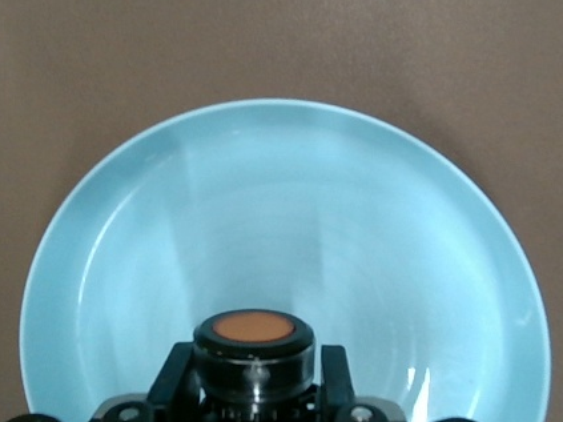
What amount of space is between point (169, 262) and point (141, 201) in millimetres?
25

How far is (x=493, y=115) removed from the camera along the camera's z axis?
17.9 cm

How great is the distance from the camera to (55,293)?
19.2 centimetres

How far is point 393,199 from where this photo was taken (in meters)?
0.181

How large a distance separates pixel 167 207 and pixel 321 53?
7.9cm

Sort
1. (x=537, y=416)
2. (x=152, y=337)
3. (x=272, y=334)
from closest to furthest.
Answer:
1. (x=272, y=334)
2. (x=537, y=416)
3. (x=152, y=337)

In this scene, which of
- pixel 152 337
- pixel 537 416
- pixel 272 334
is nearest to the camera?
pixel 272 334

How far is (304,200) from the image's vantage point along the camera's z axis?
0.186m

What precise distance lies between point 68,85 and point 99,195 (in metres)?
0.044

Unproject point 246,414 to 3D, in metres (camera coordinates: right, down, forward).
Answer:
(-0.009, 0.055, 0.141)

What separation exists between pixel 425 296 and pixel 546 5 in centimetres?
10.9

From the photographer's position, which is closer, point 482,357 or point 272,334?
point 272,334

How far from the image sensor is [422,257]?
18.5 cm

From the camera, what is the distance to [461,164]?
0.183 metres

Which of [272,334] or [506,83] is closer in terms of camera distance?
[272,334]

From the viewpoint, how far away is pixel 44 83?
0.192m

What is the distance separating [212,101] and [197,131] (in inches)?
0.64

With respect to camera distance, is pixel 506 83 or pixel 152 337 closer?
pixel 506 83

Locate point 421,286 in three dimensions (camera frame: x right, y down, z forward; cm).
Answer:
(5.1, 2.7, 18.7)

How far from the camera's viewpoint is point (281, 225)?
0.189 m

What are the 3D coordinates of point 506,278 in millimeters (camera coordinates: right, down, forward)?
(77, 23, 176)

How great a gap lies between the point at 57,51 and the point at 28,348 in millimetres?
110

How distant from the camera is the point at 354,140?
0.577ft
